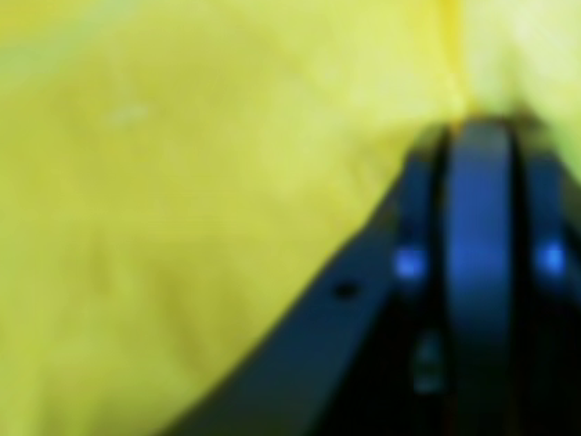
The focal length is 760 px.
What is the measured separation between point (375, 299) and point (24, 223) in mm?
74

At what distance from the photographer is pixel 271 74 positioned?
12.6 centimetres

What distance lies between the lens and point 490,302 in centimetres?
8.9

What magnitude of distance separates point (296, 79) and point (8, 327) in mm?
60

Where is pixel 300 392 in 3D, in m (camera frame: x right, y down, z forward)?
(0.001, 0.016, 0.072)

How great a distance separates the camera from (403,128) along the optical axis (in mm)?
120

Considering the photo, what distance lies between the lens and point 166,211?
0.132 meters

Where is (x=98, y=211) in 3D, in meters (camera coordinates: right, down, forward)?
(-0.029, -0.001, 0.135)

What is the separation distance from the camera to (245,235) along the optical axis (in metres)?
0.128

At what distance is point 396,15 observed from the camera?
0.397ft

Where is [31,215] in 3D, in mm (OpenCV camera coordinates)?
(-39, 0, 138)

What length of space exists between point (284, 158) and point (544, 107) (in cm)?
4.2

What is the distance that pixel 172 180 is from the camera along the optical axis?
0.431 feet

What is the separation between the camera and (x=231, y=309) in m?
0.127

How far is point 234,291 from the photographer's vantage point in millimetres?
127
